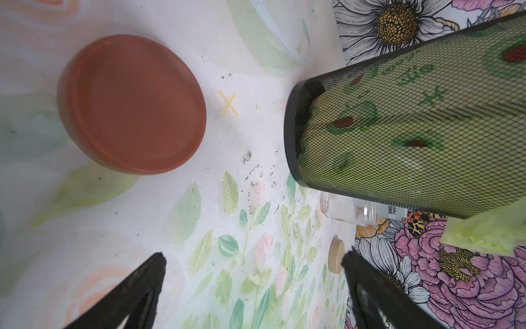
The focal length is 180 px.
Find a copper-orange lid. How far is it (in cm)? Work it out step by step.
Pixel: (133, 104)
Opposite edges: (86, 155), (179, 57)
Size in the image = √((179 - 86)² + (155 - 57)²) = 135 px
Physical size ≈ 7.9 cm
Depth = focal length × physical size / size in the image = 180 × 7.9 / 135 = 10.5 cm
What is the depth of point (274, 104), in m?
0.259
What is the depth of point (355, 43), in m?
0.523
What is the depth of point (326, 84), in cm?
27.6
